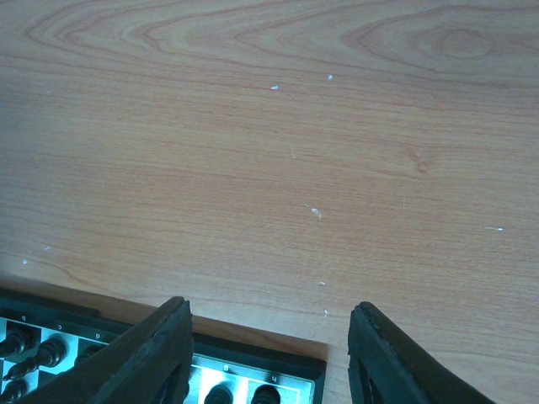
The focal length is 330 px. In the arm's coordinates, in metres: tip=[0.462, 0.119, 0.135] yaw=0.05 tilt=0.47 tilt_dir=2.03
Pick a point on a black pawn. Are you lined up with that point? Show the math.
Black pawn: pixel (51, 351)
Where the gripper would land: (311, 250)
Error right in the picture ≈ -0.179 m
Error up in the picture ≈ -0.075 m
Picture right, in the arm's axes = (cos(yaw), sin(yaw)) = (cos(0.05), sin(0.05)) = (0.999, 0.050)
Picture up, in the arm's axes = (-sin(yaw), cos(yaw)) = (-0.050, 0.999)
Move = error right * picture right + error up * picture up = -0.179 * (0.999, 0.050) + (-0.075) * (-0.050, 0.999) = (-0.175, -0.084) m
New position = tip + move = (0.462, 0.119) + (-0.175, -0.084) = (0.287, 0.035) m
Distance to move = sqrt((-0.175)^2 + (-0.084)^2) = 0.194 m
Lined up (within 0.02 m)? 0.194 >= 0.02, so no
